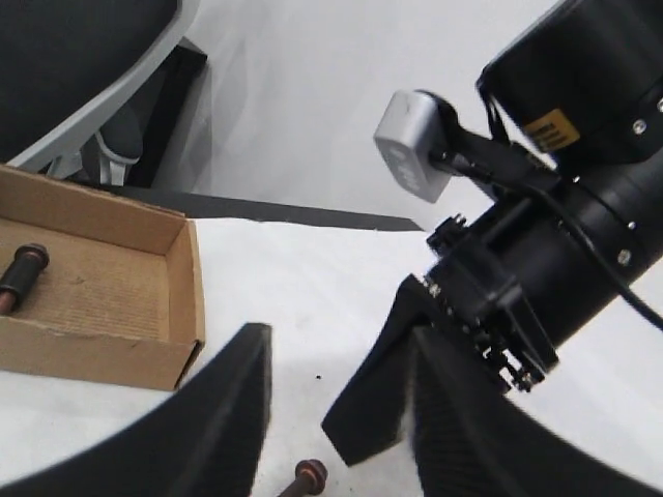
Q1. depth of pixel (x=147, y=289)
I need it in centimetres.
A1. It's 39.2 cm away.

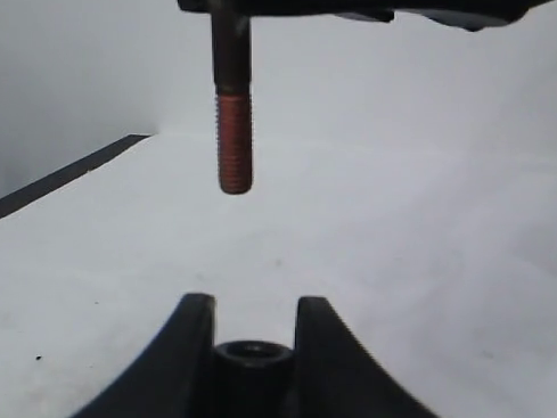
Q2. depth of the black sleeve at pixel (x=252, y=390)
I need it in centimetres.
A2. It's 10.7 cm away.

